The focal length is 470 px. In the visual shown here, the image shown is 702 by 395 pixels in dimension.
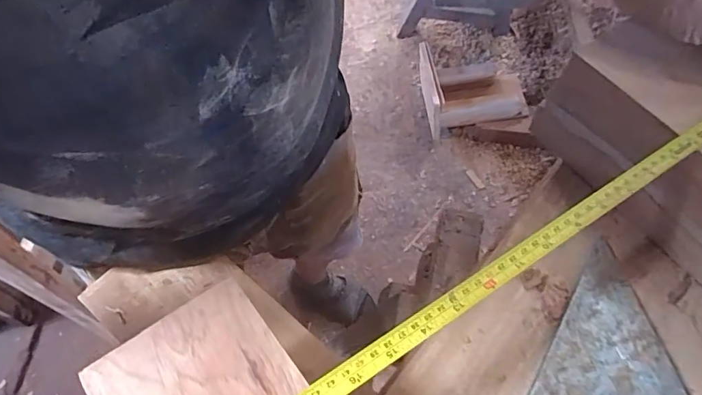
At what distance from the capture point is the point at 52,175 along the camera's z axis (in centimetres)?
23.7

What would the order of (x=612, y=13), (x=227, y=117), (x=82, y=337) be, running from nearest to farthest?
(x=227, y=117) → (x=82, y=337) → (x=612, y=13)

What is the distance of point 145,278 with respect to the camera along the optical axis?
1.453ft

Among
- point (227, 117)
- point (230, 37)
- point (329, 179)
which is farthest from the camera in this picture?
point (329, 179)

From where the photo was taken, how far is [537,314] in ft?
1.294

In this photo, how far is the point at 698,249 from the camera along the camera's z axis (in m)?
0.406

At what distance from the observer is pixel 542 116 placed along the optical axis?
47.3cm

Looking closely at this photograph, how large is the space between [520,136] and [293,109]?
1230 millimetres

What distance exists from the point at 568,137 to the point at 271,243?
0.338 metres

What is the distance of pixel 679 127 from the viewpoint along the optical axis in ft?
1.240

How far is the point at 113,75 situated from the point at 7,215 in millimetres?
243

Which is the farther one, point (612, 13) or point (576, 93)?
point (612, 13)

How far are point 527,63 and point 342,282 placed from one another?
3.161ft

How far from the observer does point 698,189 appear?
0.385 m

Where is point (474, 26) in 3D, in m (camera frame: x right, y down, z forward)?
(0.415, -0.572, 1.691)

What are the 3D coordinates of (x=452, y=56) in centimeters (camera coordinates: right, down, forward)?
(34.1, -47.1, 168.0)

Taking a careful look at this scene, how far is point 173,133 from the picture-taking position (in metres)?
0.239

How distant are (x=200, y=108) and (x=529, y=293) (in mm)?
308

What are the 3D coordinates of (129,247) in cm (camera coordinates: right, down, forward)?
(-20.2, 4.6, 41.7)

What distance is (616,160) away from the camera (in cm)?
41.9

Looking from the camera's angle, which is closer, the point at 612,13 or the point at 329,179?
the point at 329,179
